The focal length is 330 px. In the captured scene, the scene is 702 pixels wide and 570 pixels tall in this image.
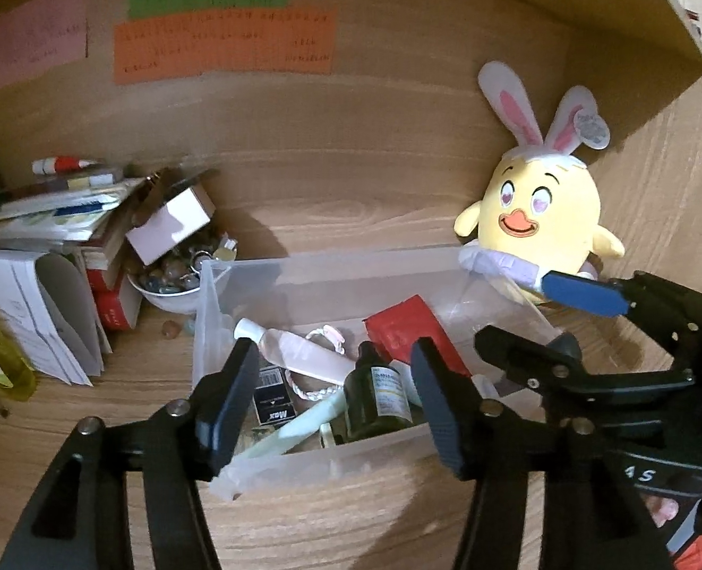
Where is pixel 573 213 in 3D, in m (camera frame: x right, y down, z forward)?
(0.229, -0.068, 0.271)

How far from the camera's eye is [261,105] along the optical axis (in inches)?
10.36

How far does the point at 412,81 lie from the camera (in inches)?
11.25

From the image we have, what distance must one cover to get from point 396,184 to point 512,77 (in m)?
0.191

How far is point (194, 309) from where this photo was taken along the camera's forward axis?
26.6 centimetres

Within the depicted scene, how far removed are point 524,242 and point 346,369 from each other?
218 millimetres

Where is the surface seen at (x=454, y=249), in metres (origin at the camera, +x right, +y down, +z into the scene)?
(0.100, -0.033, 0.301)

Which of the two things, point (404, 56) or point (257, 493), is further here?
point (404, 56)

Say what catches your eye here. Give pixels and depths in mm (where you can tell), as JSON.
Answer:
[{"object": "clear plastic bin", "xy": [214, 300]}, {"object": "red packet", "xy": [416, 332]}, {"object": "white box", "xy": [172, 232], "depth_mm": 239}, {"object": "pink bottle", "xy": [293, 349], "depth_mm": 258}, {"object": "black box", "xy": [272, 397], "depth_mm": 227}, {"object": "dark green bottle", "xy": [378, 390], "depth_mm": 192}]

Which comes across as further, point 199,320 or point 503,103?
point 503,103

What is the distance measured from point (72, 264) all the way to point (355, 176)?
28.9 centimetres

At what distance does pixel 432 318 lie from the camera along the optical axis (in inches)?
11.07

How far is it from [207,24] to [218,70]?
0.049 meters

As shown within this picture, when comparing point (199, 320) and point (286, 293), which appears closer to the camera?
point (199, 320)

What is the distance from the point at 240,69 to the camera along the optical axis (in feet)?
0.767

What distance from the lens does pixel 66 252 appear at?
0.501 ft

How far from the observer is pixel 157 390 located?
0.225m

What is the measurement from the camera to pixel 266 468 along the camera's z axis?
133mm
